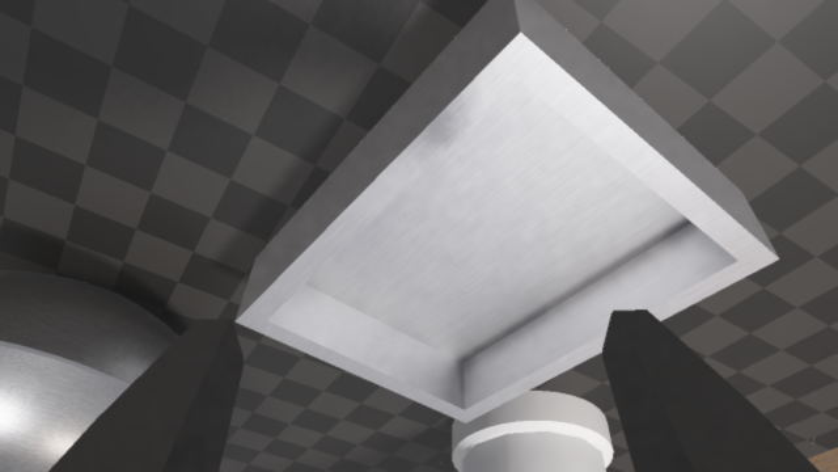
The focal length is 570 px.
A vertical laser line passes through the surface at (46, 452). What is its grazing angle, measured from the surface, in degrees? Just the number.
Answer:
22
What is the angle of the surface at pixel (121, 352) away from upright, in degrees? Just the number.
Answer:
9
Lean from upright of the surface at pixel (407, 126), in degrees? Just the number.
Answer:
0
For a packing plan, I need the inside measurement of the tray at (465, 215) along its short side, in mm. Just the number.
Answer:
100
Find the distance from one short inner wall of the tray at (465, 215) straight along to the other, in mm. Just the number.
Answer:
130
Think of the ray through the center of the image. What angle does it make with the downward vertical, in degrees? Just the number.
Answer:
45
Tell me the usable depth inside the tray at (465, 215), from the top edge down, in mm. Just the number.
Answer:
24
